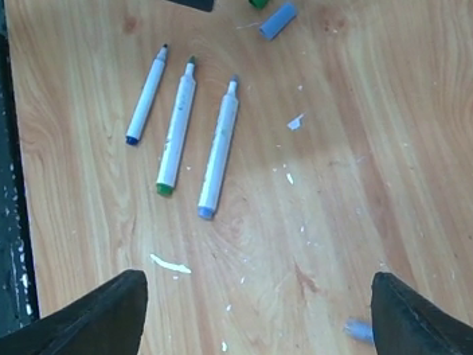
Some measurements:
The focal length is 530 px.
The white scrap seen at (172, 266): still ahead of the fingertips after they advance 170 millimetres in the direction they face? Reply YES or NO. NO
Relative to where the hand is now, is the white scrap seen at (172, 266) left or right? Relative to my fingers, the white scrap seen at (172, 266) is on my left.
